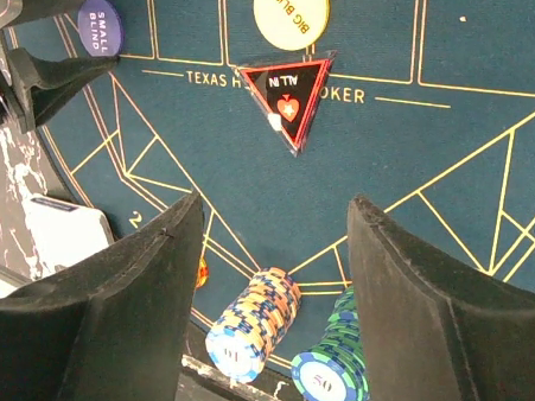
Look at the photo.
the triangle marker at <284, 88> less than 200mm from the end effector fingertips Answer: Yes
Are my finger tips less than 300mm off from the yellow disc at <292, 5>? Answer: Yes
